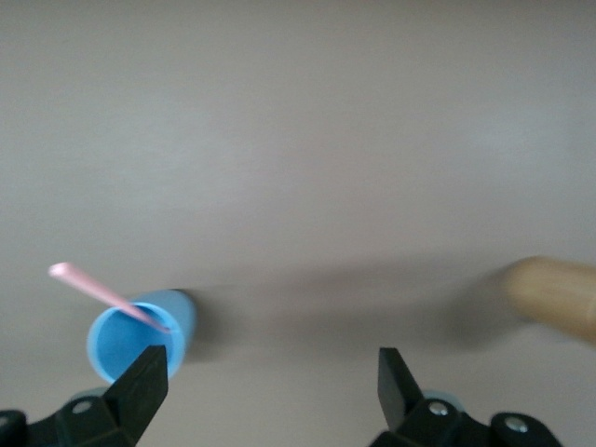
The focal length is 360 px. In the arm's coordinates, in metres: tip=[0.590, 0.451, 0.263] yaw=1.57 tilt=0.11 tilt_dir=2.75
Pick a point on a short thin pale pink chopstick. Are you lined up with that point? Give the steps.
Short thin pale pink chopstick: at (65, 272)
Where the gripper would land: (280, 272)
Offset right in the image ≈ -0.152 m
Offset up in the image ≈ 0.027 m
Image right, in the arm's axes = (cos(yaw), sin(yaw)) = (cos(1.57), sin(1.57)) = (0.001, 1.000)
Image up, in the arm's axes = (-sin(yaw), cos(yaw)) = (-1.000, 0.001)
Move = offset right × image right + offset up × image up = -0.152 × (0.001, 1.000) + 0.027 × (-1.000, 0.001) = (-0.027, -0.152) m
Target = tip + move = (0.590, 0.451) + (-0.027, -0.152) = (0.563, 0.299) m
Distance to move = √((-0.027)² + (-0.152)²) = 0.154 m
Lined up (within 0.02 m)? 0.154 ≥ 0.02, so no
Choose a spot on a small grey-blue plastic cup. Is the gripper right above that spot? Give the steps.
Small grey-blue plastic cup: at (118, 337)
Where the gripper would land: (280, 272)
Offset right in the image ≈ -0.161 m
Offset up in the image ≈ -0.052 m
Image right, in the arm's axes = (cos(yaw), sin(yaw)) = (cos(1.57), sin(1.57)) = (0.001, 1.000)
Image up, in the arm's axes = (-sin(yaw), cos(yaw)) = (-1.000, 0.001)
Move = offset right × image right + offset up × image up = -0.161 × (0.001, 1.000) + (-0.052) × (-1.000, 0.001) = (0.052, -0.161) m
Target = tip + move = (0.590, 0.451) + (0.052, -0.161) = (0.642, 0.290) m
Distance to move = √(0.052² + (-0.161)²) = 0.169 m
Lined up (within 0.02 m)? 0.169 ≥ 0.02, so no
